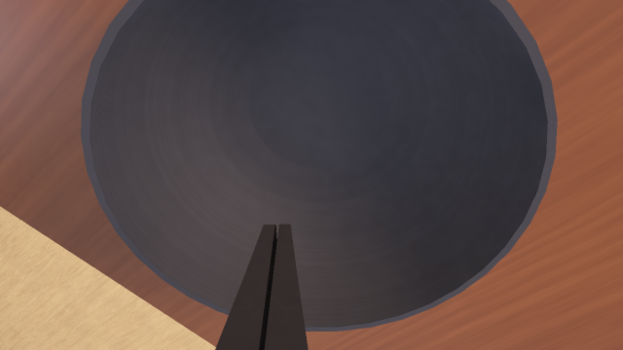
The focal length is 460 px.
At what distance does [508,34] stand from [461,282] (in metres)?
0.101

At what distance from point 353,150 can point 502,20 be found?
0.340 feet

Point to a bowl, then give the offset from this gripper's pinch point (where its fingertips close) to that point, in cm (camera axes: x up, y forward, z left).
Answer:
[321, 145], offset (3.2, 11.4, -1.3)

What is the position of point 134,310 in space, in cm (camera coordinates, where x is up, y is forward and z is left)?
(-47.5, 159.6, 61.7)

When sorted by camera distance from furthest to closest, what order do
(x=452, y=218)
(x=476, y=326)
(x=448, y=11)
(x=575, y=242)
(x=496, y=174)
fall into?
(x=476, y=326), (x=575, y=242), (x=452, y=218), (x=496, y=174), (x=448, y=11)

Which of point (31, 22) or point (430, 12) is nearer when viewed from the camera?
point (430, 12)

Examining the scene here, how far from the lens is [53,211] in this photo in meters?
0.260

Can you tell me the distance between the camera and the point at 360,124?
220mm

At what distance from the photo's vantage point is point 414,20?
179 mm

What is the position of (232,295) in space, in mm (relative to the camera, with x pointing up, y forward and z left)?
(-55, 209, 36)

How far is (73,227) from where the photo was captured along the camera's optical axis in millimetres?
265

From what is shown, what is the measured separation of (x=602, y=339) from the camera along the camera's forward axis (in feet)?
0.999

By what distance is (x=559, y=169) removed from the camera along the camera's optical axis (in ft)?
0.769

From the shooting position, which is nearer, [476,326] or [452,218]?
[452,218]

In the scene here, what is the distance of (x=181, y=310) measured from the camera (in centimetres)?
30.2

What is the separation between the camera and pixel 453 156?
206 mm

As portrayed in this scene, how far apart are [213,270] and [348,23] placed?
0.125 metres

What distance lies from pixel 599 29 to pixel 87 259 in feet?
0.972
